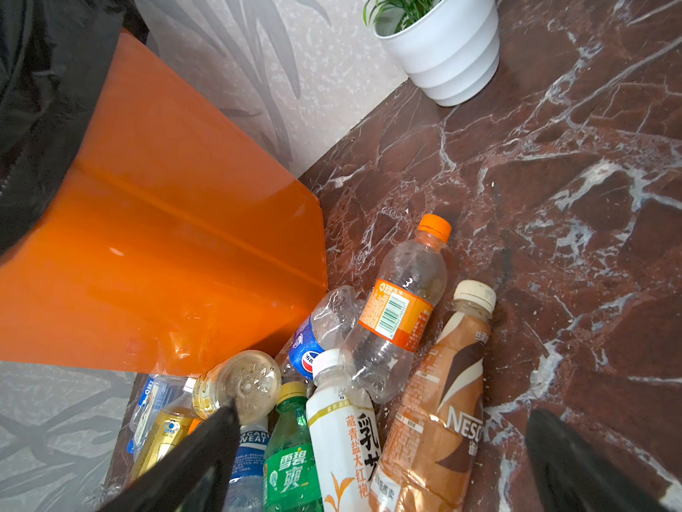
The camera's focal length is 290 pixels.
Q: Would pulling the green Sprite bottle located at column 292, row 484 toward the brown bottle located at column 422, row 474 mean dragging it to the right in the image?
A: Yes.
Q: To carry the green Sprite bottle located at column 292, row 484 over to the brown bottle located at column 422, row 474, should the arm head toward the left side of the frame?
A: No.
